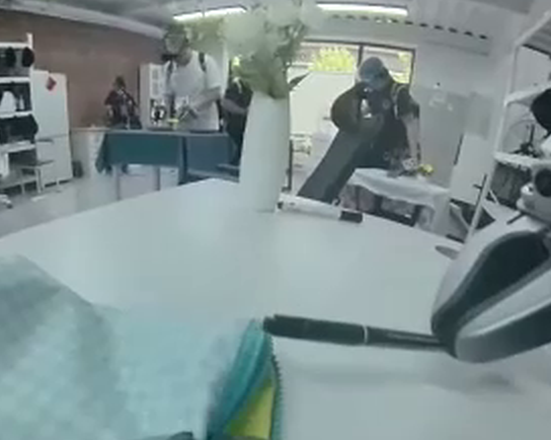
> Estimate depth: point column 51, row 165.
3.361 m
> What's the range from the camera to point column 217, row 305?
0.240 m
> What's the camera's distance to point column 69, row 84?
3.688 m
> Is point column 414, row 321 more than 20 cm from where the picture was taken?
yes
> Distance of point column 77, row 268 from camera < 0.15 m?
no
